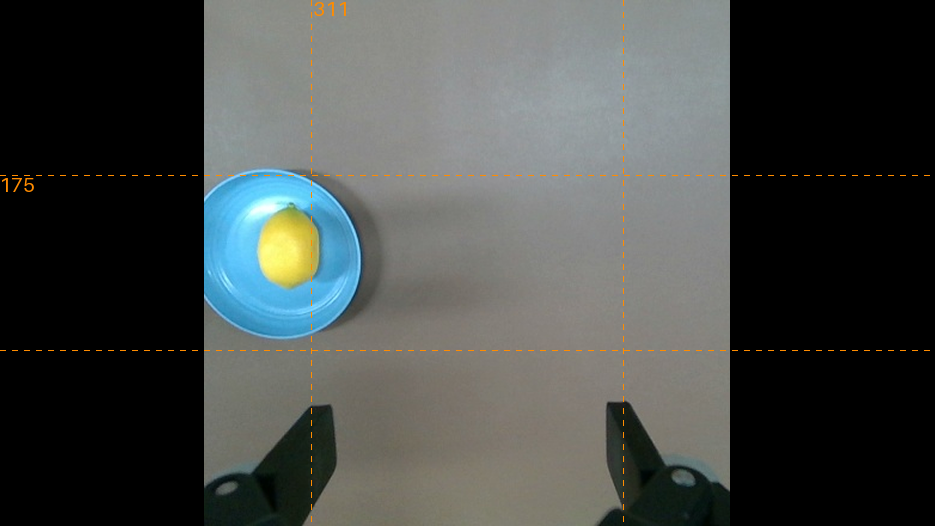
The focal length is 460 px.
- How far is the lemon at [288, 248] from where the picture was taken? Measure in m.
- approx. 0.486 meters
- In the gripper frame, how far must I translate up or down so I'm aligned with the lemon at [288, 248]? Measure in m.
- up: 0.015 meters
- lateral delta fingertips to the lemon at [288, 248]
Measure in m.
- left: 0.212 meters
